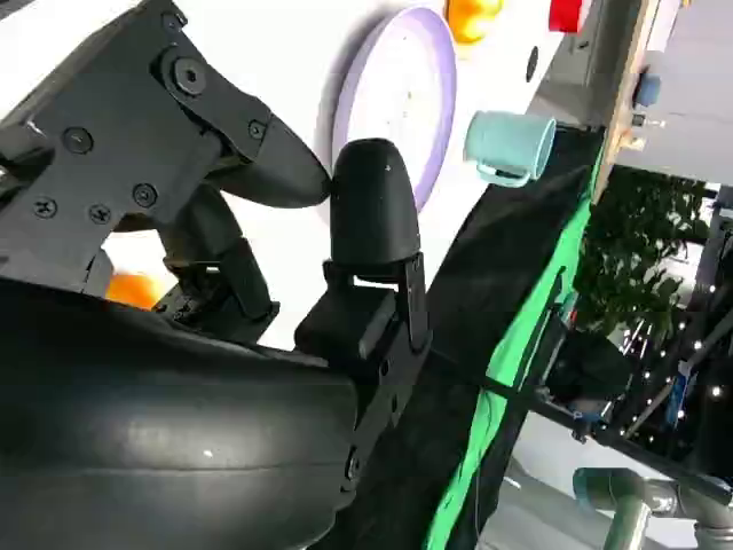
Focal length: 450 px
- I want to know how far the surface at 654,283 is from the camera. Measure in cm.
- around 403cm
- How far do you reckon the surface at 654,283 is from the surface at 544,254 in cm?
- around 378cm
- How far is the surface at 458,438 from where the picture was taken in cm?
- around 84cm
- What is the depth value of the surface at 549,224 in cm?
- around 101cm
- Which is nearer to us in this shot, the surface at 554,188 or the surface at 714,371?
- the surface at 554,188
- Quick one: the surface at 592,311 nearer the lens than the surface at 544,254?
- no
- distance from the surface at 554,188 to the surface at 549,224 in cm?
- around 11cm
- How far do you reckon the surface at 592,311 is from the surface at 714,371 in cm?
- around 188cm
